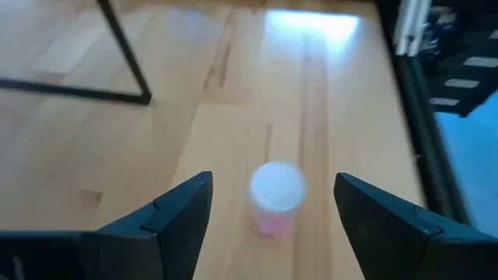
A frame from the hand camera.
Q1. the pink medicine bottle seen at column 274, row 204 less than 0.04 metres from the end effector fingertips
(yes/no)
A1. Yes

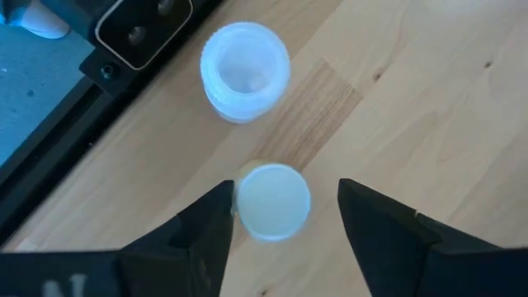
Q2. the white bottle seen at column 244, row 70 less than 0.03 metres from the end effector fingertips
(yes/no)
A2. No

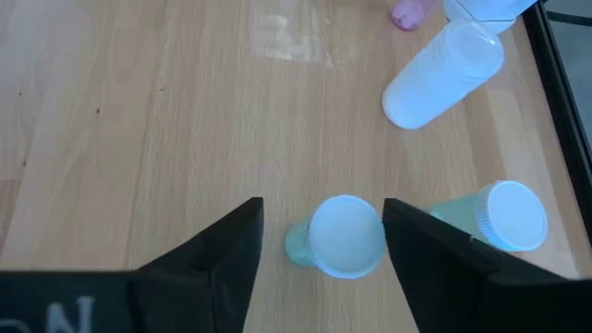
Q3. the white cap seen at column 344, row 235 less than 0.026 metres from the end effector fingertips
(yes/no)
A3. Yes

